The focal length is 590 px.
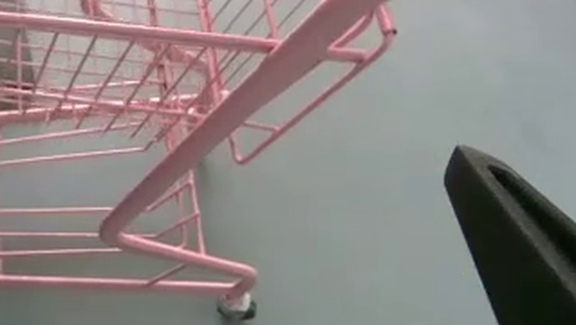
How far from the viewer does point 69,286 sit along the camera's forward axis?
2.929 ft

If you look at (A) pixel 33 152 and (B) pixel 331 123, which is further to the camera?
(B) pixel 331 123

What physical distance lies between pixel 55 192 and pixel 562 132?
4.428 feet

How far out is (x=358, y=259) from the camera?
1.31 m

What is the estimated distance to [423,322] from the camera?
1307 mm

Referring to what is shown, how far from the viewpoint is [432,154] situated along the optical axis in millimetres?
1524

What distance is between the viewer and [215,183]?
123.9cm

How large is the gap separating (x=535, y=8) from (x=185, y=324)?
4.795 ft

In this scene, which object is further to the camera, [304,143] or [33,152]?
[304,143]

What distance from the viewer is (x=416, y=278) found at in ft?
4.42

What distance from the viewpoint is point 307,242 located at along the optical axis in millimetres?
1273

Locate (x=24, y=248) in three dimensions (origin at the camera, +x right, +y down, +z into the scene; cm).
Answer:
(-45.6, 15.0, 96.7)

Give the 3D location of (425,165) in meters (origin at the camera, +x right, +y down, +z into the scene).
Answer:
(0.313, 0.010, 1.501)

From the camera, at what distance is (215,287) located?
3.304 feet

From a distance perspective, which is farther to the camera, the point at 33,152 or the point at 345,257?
the point at 345,257

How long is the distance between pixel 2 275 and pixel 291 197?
2.031 ft

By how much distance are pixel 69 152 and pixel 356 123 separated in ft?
2.27

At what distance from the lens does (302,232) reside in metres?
1.28

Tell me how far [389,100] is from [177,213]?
65.9 centimetres

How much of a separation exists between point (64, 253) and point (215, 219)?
0.33 meters

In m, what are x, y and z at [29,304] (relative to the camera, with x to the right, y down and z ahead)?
(-0.452, 0.251, 0.978)
